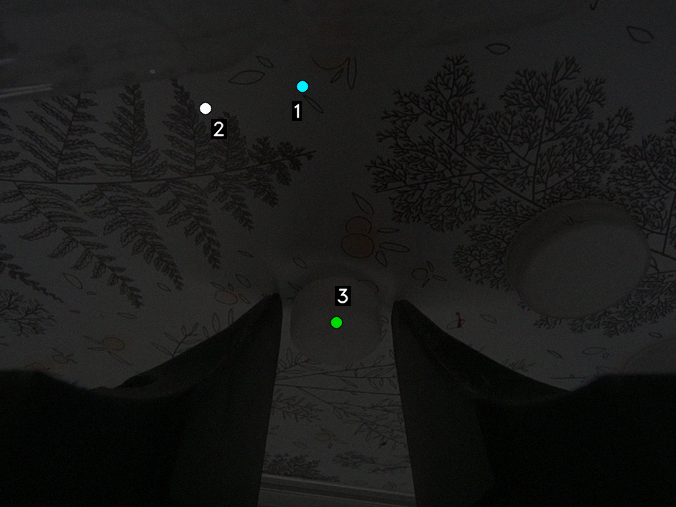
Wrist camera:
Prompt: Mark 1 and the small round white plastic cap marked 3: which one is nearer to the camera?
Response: mark 1

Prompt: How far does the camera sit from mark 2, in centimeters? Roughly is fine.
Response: 11

